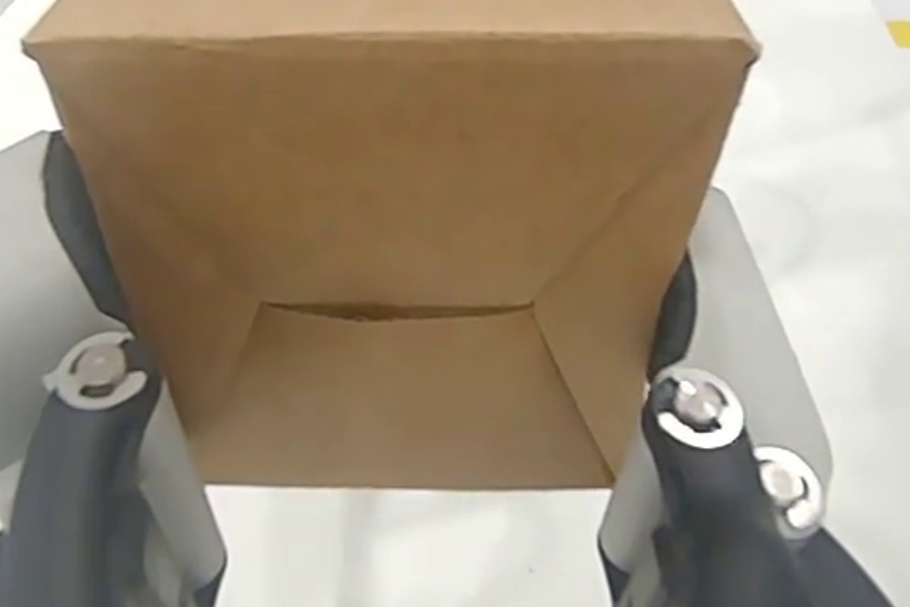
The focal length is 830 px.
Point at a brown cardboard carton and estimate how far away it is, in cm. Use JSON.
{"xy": [397, 111], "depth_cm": 9.3}
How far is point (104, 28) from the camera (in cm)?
9.0
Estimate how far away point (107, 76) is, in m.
0.091
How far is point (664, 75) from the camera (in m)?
0.091
